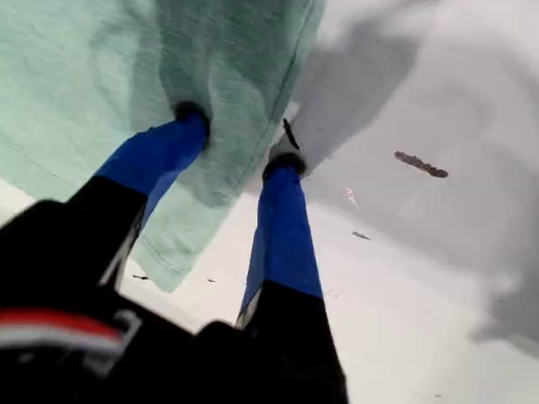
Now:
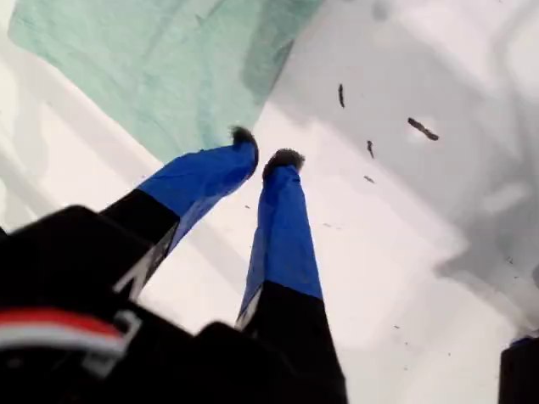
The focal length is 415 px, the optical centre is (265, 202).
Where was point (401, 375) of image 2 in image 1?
out of view
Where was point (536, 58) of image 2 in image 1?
out of view
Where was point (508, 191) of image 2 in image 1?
out of view
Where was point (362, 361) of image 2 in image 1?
out of view
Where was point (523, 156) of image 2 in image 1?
out of view
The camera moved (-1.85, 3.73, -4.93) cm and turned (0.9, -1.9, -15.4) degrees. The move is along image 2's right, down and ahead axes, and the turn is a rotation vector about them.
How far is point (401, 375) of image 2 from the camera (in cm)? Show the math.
Match in image 1: out of view, so can't triangulate
Depth: about 25.7 cm
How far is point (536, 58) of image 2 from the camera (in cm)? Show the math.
Match in image 1: out of view, so can't triangulate
Depth: about 14.8 cm
